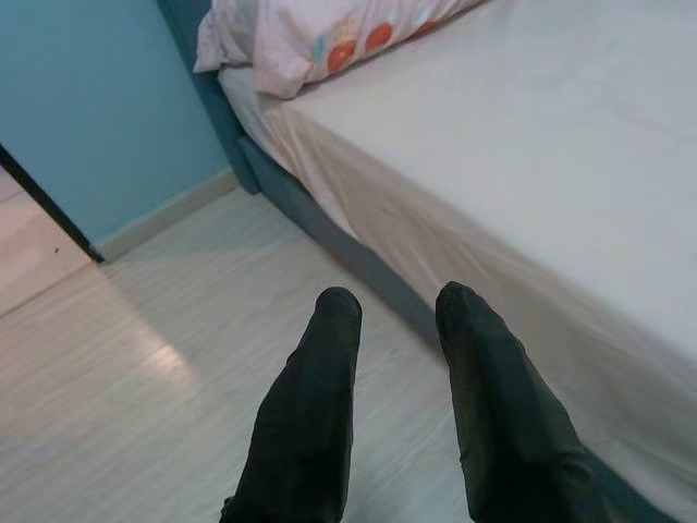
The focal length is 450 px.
the surface at 567,167 ↔ the surface at 294,218 distance - 70.1 cm.
the surface at 294,218 camera distance - 113.0 cm.
viewer distance to the surface at 340,121 - 70.8 cm.
the surface at 340,121 to the surface at 236,288 straight line - 53.9 cm.
viewer distance to the surface at 236,288 - 108.1 cm.
the surface at 70,308 / the surface at 335,38 distance - 90.8 cm.
estimated depth of the surface at 70,308 - 109.8 cm.
